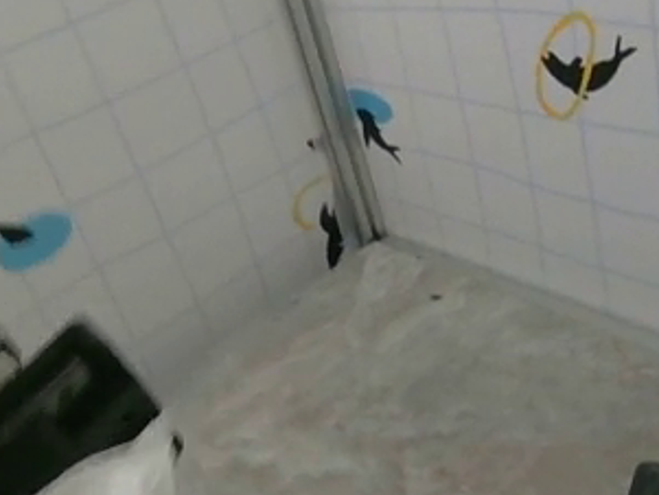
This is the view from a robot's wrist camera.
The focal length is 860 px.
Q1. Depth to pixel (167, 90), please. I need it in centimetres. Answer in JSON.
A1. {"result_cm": 89.1}

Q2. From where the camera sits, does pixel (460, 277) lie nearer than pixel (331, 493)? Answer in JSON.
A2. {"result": false}

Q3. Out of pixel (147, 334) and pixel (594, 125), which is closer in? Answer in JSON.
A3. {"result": "pixel (594, 125)"}

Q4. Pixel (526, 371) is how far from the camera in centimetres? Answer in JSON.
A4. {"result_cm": 78.4}

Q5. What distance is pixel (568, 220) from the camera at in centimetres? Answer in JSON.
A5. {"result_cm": 82.5}

